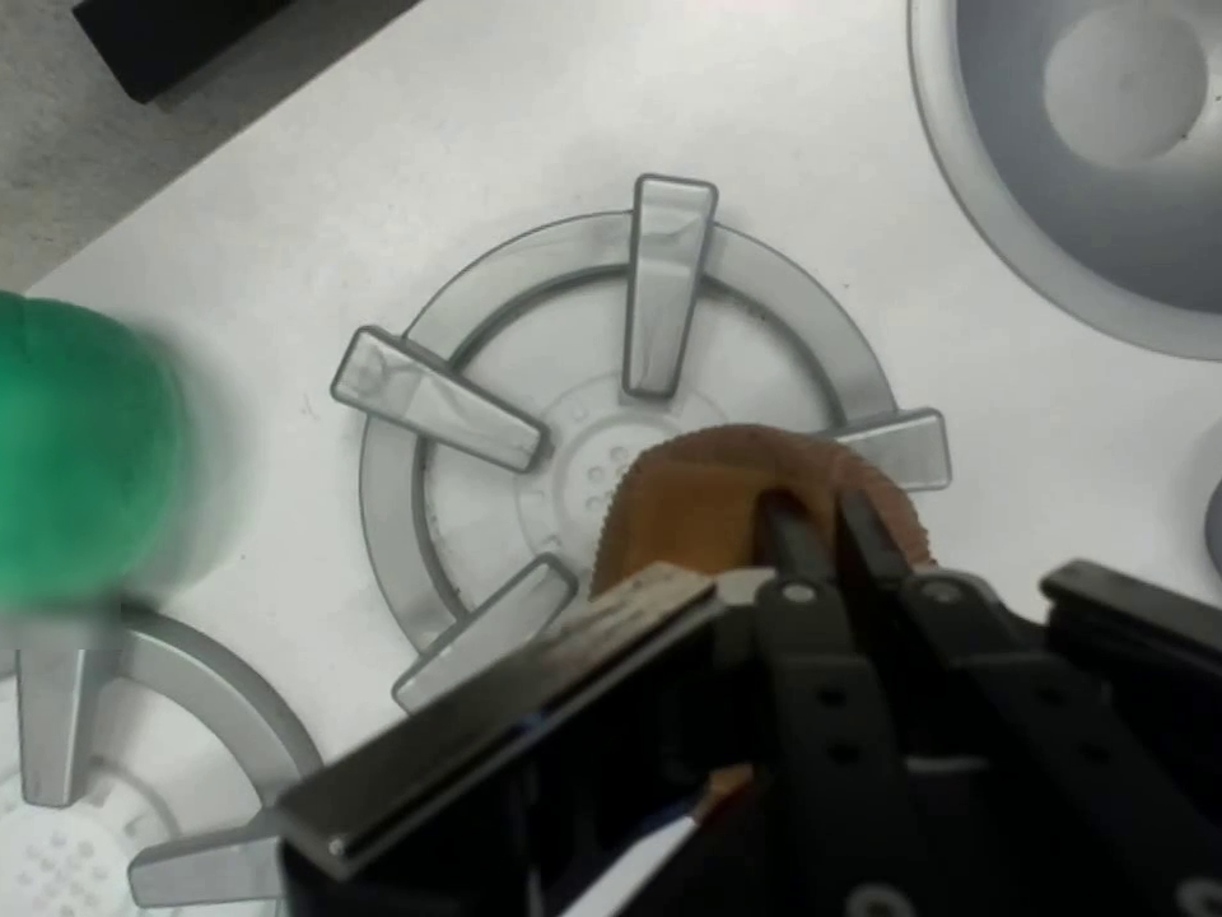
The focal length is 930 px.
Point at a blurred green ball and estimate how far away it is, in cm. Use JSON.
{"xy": [9, 446], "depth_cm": 17.7}
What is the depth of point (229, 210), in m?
0.229
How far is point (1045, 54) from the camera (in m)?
0.228
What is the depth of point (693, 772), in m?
0.124
